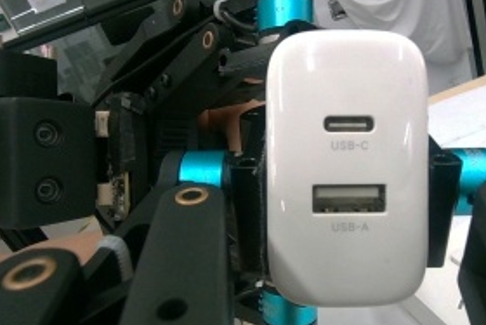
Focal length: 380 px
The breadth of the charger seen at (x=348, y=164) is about 3.5 cm.
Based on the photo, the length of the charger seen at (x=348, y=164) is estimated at 6.0 cm.
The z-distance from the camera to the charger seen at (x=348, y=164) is 8.0 cm.
